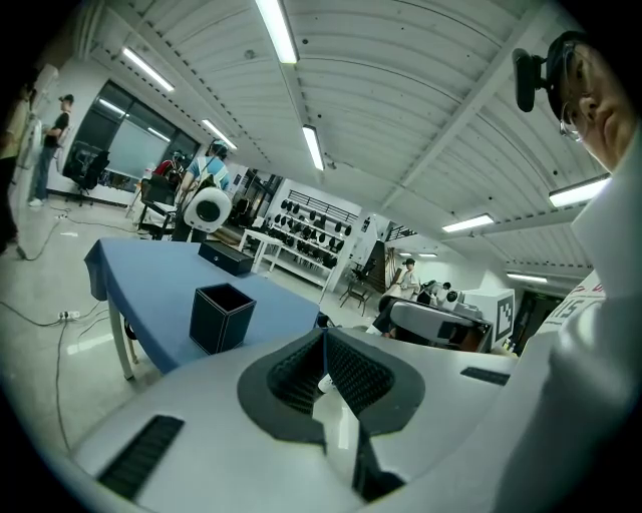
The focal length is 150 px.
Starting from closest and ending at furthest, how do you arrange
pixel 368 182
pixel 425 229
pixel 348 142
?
pixel 348 142 < pixel 368 182 < pixel 425 229

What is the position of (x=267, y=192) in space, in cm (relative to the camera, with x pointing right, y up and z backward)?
(-178.1, 208.4, -463.3)

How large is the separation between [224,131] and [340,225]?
384.2cm

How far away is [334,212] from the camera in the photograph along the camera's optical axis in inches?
175.96

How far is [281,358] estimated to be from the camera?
66 millimetres

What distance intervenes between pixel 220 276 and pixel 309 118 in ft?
9.04

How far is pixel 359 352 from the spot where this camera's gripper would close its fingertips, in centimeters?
4.0

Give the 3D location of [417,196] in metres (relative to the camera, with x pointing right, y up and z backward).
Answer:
(1.970, 1.209, -2.680)

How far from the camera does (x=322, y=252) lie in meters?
3.78

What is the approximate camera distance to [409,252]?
431.7cm

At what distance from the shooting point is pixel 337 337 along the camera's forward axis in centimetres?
9.1

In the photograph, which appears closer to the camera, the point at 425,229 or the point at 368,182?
the point at 368,182

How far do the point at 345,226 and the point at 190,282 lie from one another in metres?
3.61

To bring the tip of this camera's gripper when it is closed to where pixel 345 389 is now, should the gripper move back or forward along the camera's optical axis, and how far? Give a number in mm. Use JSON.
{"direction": "back", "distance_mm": 31}

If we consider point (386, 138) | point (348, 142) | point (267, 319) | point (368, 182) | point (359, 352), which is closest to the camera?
point (359, 352)

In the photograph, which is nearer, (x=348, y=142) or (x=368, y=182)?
(x=348, y=142)

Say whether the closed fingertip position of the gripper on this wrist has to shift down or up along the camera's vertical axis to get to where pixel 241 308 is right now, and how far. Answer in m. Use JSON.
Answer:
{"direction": "down", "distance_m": 0.044}

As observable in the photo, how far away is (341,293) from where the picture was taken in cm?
402.2

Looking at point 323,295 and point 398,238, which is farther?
point 398,238

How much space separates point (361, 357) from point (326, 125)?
2.94 m

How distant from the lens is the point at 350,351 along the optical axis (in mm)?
78

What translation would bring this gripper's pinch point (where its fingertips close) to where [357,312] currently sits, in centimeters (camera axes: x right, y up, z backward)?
(80.7, -121.6, -312.7)

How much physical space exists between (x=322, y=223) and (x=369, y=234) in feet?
5.35

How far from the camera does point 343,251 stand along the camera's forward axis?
382.1cm

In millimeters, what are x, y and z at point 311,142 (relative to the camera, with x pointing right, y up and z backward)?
(-160, 1838, -2119)

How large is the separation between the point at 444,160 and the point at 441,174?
1.073 feet

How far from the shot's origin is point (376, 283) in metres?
4.34
